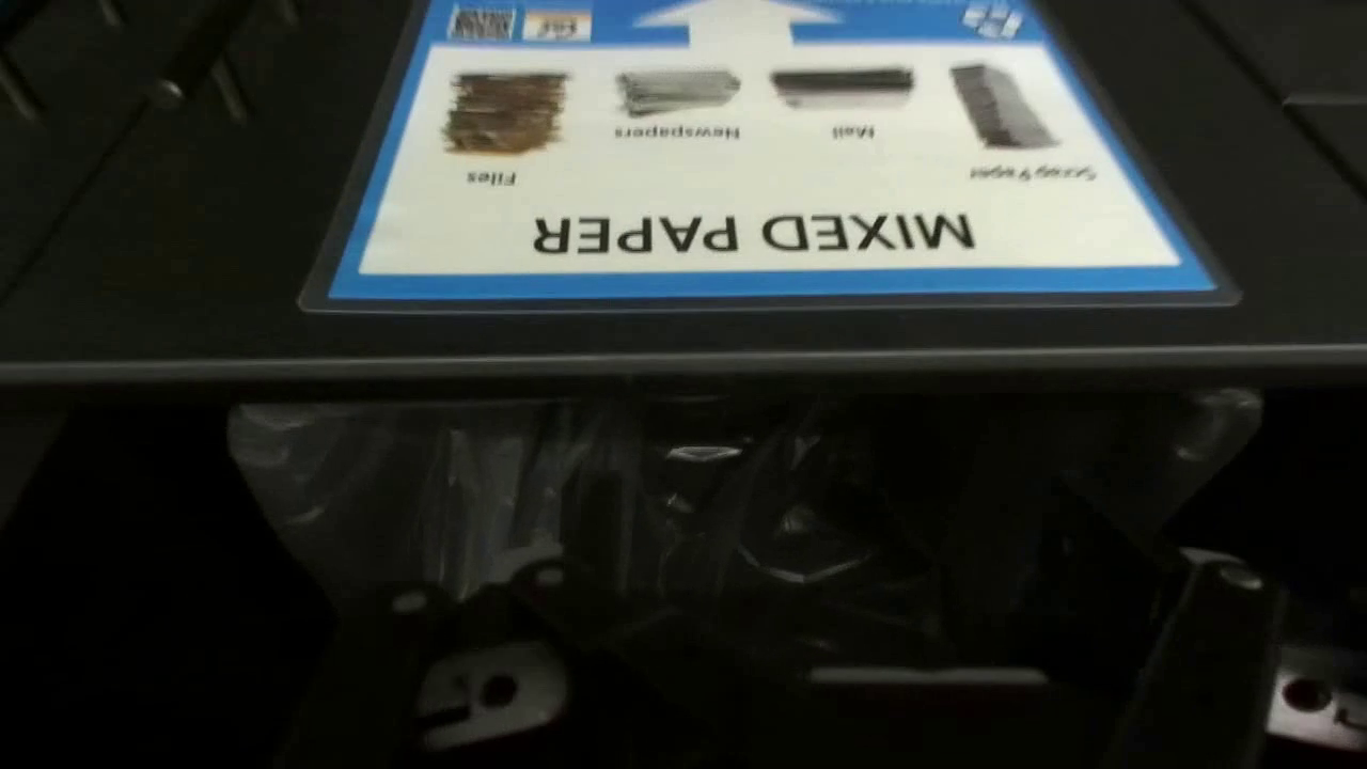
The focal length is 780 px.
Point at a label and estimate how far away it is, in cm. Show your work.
Position in the image: (709, 147)
Endpoints: (379, 151), (1127, 151)
Apparent span = 1127 - 379 = 748 px
Real span ≈ 28.3 cm
Distance = focal length × real span / apparent span = 780 × 28.3 / 748 = 29.5 cm
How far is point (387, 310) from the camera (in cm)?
24.0
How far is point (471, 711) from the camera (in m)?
0.112
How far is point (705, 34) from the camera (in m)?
0.352
